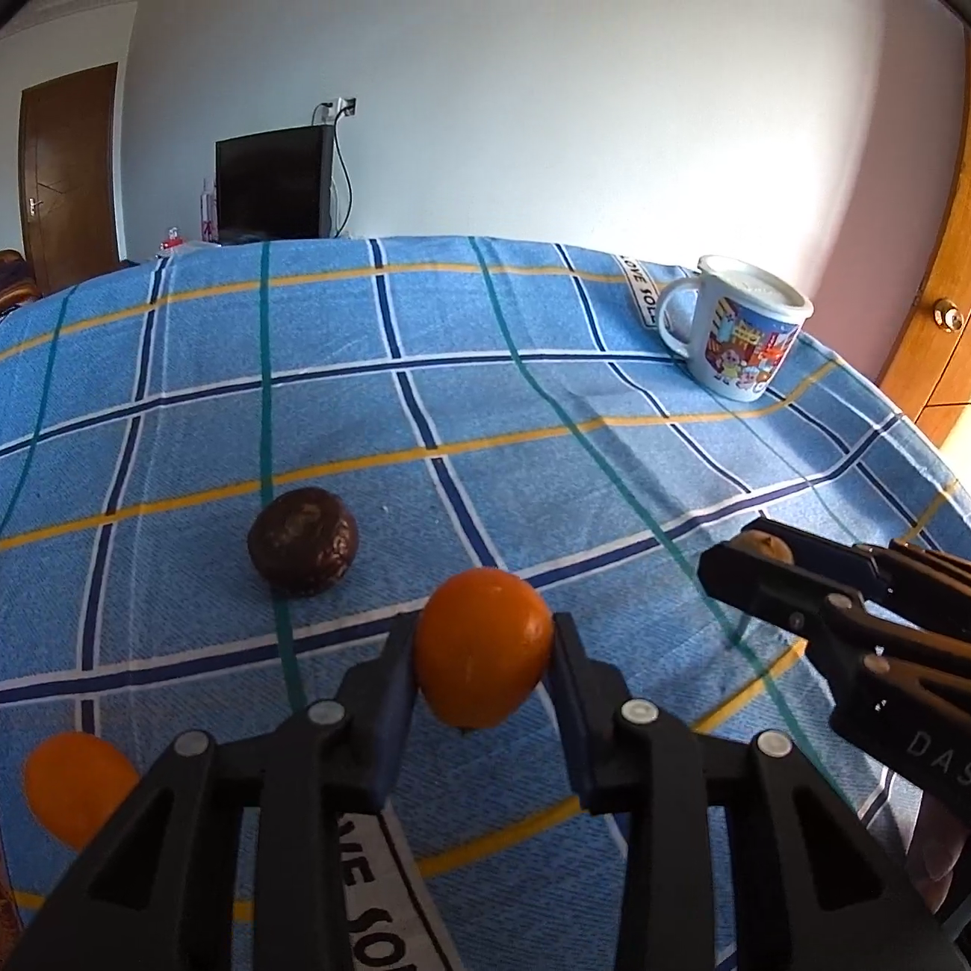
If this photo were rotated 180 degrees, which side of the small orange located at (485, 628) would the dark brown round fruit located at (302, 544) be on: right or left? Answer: Right.
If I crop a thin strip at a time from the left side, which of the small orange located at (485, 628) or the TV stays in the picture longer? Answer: The small orange.
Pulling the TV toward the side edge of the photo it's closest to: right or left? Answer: Left.
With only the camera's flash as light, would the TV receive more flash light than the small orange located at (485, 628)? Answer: No.
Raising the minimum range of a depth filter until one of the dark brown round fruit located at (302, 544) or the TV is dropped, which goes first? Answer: The dark brown round fruit.
